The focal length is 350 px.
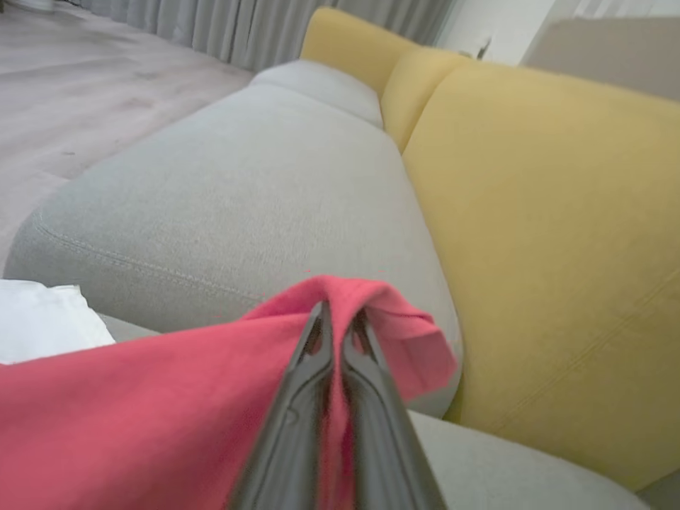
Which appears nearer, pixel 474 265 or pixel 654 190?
pixel 654 190

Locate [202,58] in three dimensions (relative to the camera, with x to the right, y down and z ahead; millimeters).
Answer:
(-1109, -1586, 2912)

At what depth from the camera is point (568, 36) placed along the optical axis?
1.169 metres

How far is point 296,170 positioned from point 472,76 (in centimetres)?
66.9

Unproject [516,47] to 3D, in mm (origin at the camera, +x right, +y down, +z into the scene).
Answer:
(712, -834, 1468)

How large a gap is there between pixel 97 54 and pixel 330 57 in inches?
55.43

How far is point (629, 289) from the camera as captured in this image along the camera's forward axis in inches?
12.78

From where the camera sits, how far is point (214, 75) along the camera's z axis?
2584mm

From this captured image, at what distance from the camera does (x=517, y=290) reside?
44.4cm

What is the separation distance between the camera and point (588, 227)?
382 mm

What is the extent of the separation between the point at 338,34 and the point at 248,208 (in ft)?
7.840

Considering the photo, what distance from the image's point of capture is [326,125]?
38.26 inches

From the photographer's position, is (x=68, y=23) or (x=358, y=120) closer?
(x=358, y=120)

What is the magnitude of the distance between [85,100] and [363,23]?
68.84 inches

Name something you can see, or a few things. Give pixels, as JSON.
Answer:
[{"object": "red jersey", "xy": [163, 411]}]

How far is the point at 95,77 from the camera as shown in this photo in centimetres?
169.1

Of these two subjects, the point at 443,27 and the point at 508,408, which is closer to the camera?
the point at 508,408

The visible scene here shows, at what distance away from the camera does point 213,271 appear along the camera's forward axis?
0.376 meters
